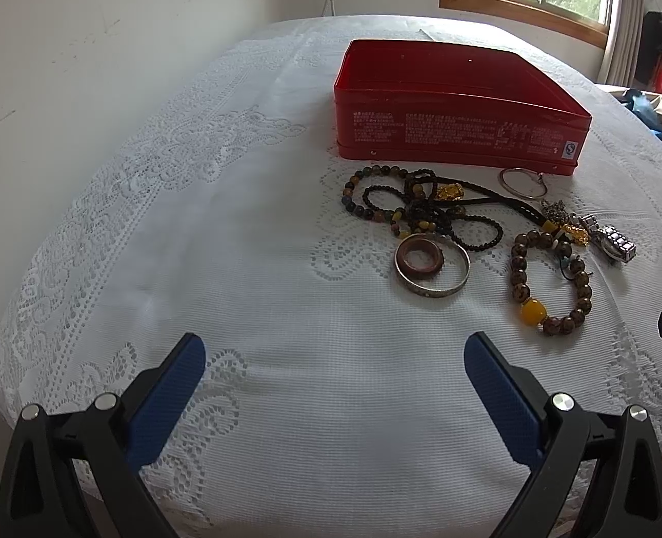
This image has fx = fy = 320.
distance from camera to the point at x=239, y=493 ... 4.7 in
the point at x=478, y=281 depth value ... 7.1 in
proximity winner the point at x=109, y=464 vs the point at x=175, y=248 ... The point at x=109, y=464
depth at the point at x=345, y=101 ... 9.1 in
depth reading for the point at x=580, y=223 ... 7.9 in
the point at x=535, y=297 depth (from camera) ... 6.6 in
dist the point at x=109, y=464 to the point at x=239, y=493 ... 4.0 in
